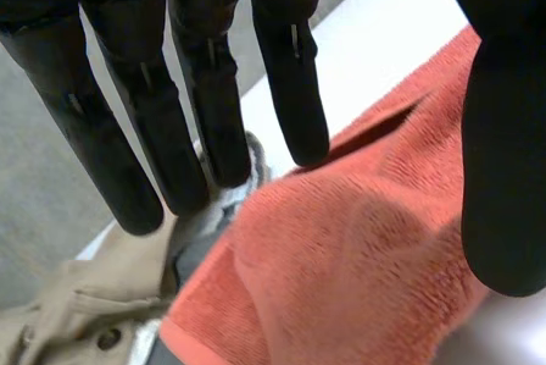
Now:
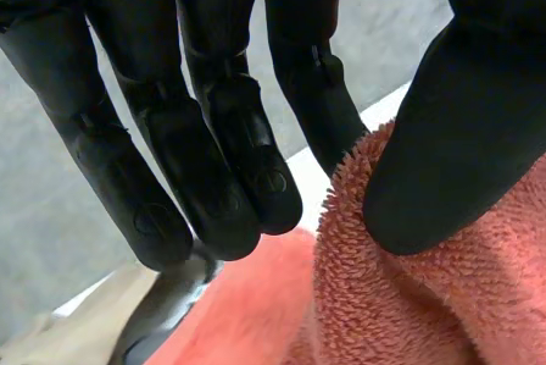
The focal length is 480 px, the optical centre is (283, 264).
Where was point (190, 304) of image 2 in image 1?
[225, 208]
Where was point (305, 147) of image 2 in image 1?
hidden
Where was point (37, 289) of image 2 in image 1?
[49, 243]
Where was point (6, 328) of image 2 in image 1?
[27, 288]
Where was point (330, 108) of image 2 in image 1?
moved
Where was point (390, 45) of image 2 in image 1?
out of view
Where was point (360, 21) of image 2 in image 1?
out of view
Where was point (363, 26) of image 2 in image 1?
out of view
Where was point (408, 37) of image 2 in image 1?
out of view
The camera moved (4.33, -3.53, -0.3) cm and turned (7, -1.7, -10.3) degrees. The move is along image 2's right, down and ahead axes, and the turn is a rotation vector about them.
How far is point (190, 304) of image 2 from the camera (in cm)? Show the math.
Match in image 1: (225, 208)
Lens distortion: small
With the camera's turn undone = (225, 208) rotated by (-7, 1.7, 10.3) degrees = (245, 259)
Shift in x = 245 − 190 = 55 px
Pixels from centre = 245 − 283 = -38 px
Depth = (focal length × move right − pixels from centre × move ahead) / shift = (480 × 4.33 − (-38) × (-0.3)) / 55 = (2078.4 − 11.4) / 55 = 2067 / 55 = 37.6 cm
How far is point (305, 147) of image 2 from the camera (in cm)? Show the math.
Match in image 1: hidden, so can't triangulate
Estimated depth ≈ 64.4 cm
